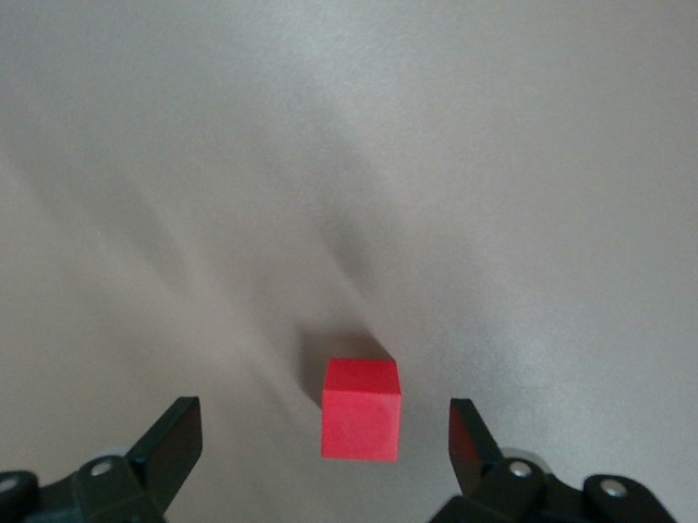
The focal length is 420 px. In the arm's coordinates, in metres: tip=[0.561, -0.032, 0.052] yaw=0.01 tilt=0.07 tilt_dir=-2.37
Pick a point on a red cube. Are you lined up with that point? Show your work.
Red cube: pixel (361, 409)
Going straight down, the gripper lands at: (327, 416)
Gap right in the picture ≈ 0.014 m
Gap up in the picture ≈ 0.003 m
Picture right, in the arm's axes = (cos(yaw), sin(yaw)) = (cos(0.01), sin(0.01)) = (1.000, 0.010)
Picture up, in the arm's axes = (-sin(yaw), cos(yaw)) = (-0.010, 1.000)
Move = gap right × picture right + gap up × picture up = 0.014 × (1.000, 0.010) + 0.003 × (-0.010, 1.000) = (0.014, 0.003) m
Target = tip + move = (0.561, -0.032) + (0.014, 0.003) = (0.575, -0.029) m
Length of the move = √(0.014² + 0.003²) = 0.014 m
Lined up (within 0.02 m)? 0.014 < 0.02, so yes
